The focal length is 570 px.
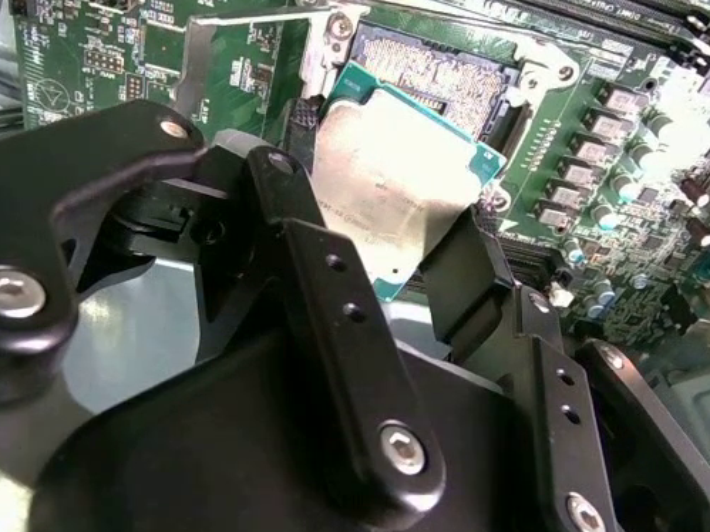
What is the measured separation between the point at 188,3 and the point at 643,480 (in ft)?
0.609

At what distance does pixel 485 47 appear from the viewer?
194 millimetres

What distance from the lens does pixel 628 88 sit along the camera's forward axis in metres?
0.203

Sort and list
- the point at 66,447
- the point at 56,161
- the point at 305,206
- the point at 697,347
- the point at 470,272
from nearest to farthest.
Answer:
the point at 66,447, the point at 56,161, the point at 305,206, the point at 470,272, the point at 697,347

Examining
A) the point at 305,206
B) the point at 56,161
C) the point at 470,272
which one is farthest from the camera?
the point at 470,272

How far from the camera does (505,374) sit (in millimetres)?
108

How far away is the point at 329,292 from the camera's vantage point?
8.5cm

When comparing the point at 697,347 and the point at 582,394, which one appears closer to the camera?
the point at 582,394

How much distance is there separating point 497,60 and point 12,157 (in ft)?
0.532

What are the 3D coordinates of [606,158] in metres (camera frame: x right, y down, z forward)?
(0.098, -0.042, 0.221)

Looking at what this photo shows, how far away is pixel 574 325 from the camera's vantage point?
277mm

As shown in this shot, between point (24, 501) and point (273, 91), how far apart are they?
0.554 ft

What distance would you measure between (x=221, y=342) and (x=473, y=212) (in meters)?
0.078

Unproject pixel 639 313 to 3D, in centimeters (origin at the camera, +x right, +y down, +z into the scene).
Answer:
(13.8, 2.3, 27.3)

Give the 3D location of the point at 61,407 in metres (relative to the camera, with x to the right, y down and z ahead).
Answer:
(-0.036, 0.018, 0.069)

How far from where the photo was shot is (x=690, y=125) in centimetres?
21.4

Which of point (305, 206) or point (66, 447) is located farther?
point (305, 206)

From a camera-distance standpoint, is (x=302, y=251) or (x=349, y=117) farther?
(x=349, y=117)

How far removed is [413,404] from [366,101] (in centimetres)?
10.1

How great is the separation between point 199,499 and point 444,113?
176mm

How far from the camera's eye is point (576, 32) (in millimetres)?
191

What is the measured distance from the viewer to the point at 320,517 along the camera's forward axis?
0.205ft

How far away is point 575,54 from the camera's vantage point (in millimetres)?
196
